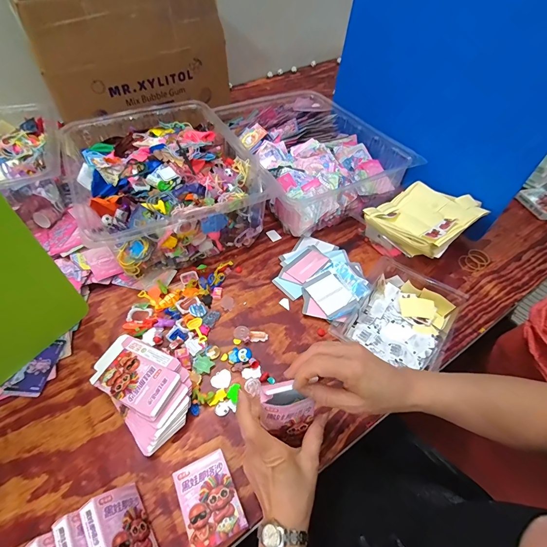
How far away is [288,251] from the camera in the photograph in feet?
2.211

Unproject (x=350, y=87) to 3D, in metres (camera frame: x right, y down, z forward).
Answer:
(0.204, -0.492, 0.830)

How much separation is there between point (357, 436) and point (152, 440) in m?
0.287

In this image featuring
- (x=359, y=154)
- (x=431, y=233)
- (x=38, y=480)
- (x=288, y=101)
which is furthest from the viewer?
(x=288, y=101)

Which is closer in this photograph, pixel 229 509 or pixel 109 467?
pixel 229 509

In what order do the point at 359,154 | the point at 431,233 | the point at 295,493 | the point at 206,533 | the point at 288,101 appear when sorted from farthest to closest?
1. the point at 288,101
2. the point at 359,154
3. the point at 431,233
4. the point at 206,533
5. the point at 295,493

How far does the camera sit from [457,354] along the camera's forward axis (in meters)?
0.536

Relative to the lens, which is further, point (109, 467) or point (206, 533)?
point (109, 467)

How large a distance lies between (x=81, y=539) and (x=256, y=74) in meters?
1.696

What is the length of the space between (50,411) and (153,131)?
1.998ft

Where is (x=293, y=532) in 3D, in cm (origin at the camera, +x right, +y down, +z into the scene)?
(2.0, 25.9, 31.4)

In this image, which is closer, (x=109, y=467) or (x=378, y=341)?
(x=109, y=467)

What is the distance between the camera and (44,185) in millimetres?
651

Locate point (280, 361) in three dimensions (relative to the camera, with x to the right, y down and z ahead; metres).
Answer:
(0.012, 0.146, 0.520)

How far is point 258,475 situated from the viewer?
0.336m

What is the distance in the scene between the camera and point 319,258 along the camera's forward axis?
648 mm

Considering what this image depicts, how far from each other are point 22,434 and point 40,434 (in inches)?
0.98

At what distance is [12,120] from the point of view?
85.7 cm

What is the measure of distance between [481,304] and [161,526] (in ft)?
2.051

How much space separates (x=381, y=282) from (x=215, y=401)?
1.175 ft

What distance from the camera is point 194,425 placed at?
1.494 feet

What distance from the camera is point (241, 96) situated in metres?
1.220

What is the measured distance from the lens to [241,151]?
681mm
